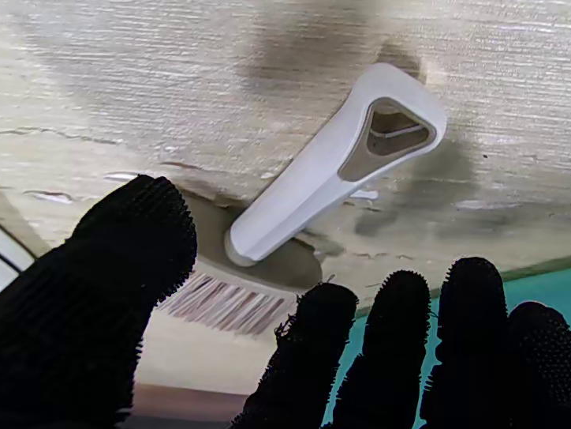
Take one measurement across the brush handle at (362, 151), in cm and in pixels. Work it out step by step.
True size ~ 6.4 cm
Endpoints: (285, 241), (421, 84)
Size in the image = sqrt((421 - 285)**2 + (241 - 84)**2) = 208 px
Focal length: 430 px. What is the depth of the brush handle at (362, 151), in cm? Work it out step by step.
Distance from the camera = focal length * true size / size in the image = 430 * 6.4 / 208 = 13.2 cm
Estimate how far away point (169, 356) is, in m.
0.380
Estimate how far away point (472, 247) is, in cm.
17.5
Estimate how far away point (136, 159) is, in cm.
15.0
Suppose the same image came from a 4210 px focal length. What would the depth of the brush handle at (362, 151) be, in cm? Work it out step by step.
Distance from the camera = focal length * true size / size in the image = 4210 * 6.4 / 208 = 129.5 cm
